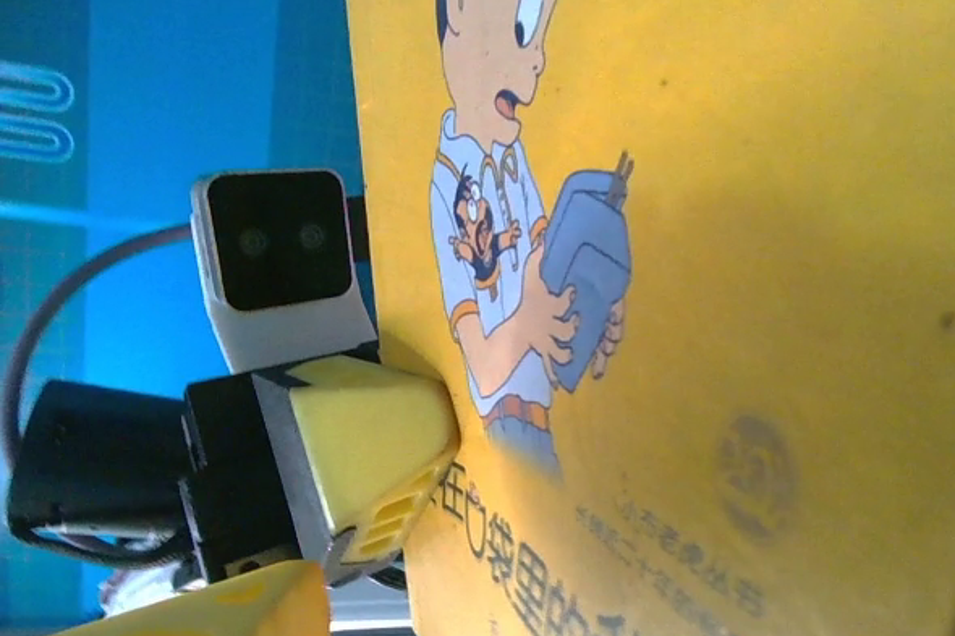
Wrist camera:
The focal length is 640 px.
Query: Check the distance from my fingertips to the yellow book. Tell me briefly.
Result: Approximately 5.9 centimetres.
